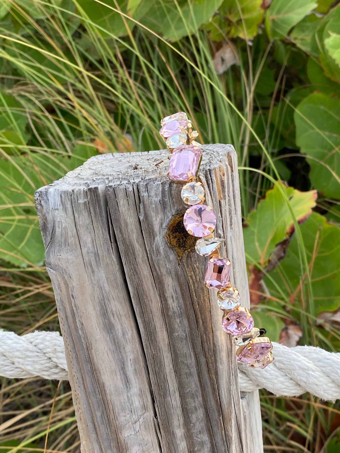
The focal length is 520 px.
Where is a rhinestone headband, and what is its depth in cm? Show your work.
Position in the image: (210, 244)
Endpoints: (168, 117), (255, 367)
Size in pixels = sqrt((255 - 168)^2 + (367 - 117)^2) = 265 px
True size: about 14.8 cm
Distance from the camera = focal length * true size / size in pixels = 520 * 14.8 / 265 = 29.0 cm
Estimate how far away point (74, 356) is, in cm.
30.2
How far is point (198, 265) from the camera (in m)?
0.290
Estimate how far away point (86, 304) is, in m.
0.291
